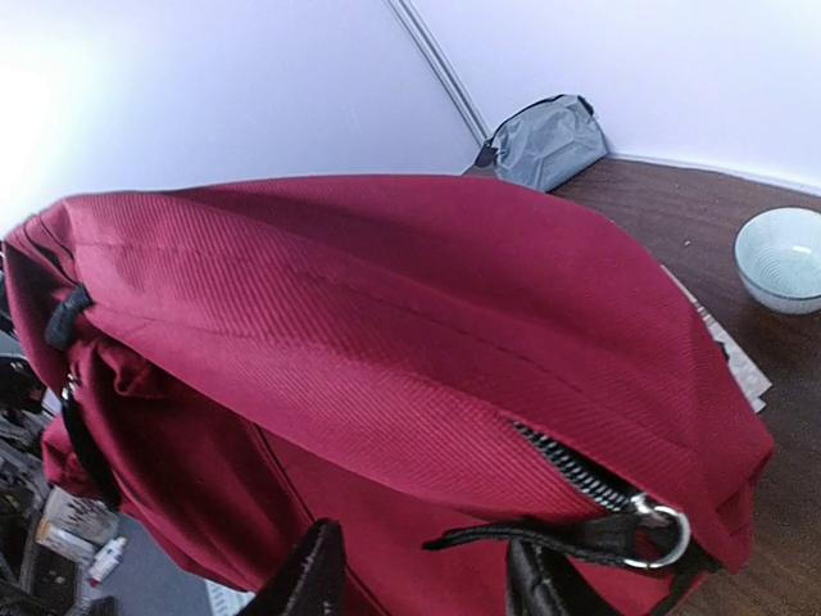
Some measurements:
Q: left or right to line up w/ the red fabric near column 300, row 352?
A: Left
